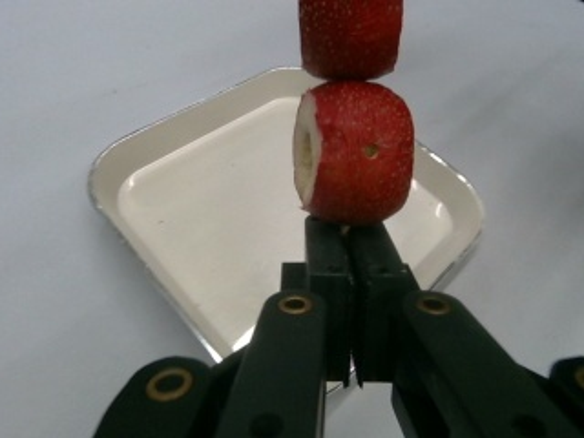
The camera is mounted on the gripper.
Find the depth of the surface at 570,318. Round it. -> 19 cm, roughly.
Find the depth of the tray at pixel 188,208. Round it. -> 19 cm, roughly.
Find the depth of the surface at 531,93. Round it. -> 29 cm, roughly.
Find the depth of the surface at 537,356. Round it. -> 17 cm, roughly.
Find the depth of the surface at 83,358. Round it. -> 15 cm, roughly.
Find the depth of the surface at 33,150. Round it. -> 21 cm, roughly.
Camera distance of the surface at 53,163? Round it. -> It's 20 cm away.
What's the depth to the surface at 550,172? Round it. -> Maybe 24 cm.
